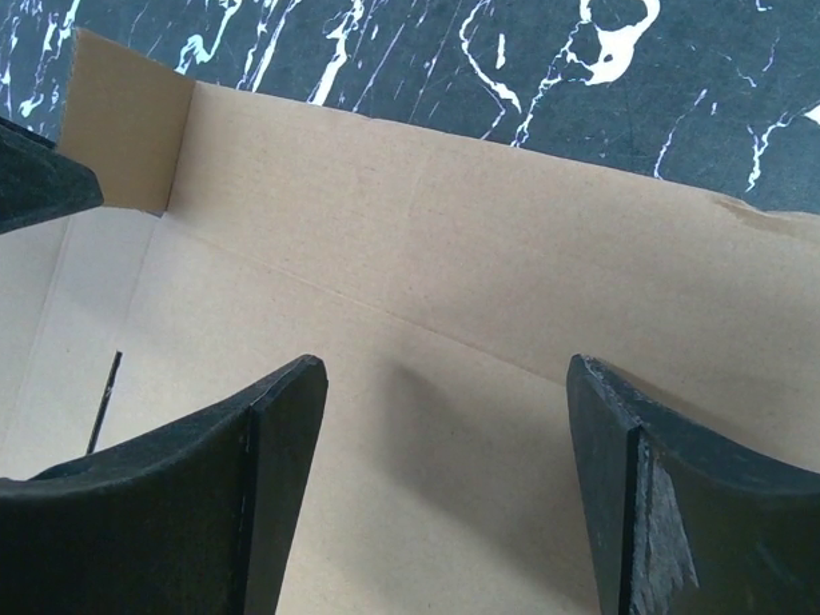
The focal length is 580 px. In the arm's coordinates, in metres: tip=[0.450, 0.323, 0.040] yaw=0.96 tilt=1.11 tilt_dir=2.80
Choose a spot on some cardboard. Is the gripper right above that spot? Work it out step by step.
Cardboard: at (426, 255)
Going straight down, the gripper lands at: (480, 372)
Error right in the picture ≈ -0.018 m
Error up in the picture ≈ 0.036 m
Picture right, in the arm's axes = (cos(yaw), sin(yaw)) = (cos(0.96), sin(0.96)) = (0.574, 0.819)
Picture up, in the arm's axes = (-sin(yaw), cos(yaw)) = (-0.819, 0.574)
Move = error right × picture right + error up × picture up = -0.018 × (0.574, 0.819) + 0.036 × (-0.819, 0.574) = (-0.040, 0.006) m
New position = tip + move = (0.450, 0.323) + (-0.040, 0.006) = (0.410, 0.329) m
Length of the move = √((-0.040)² + 0.006²) = 0.040 m
Lined up (within 0.02 m)? 0.040 ≥ 0.02, so no
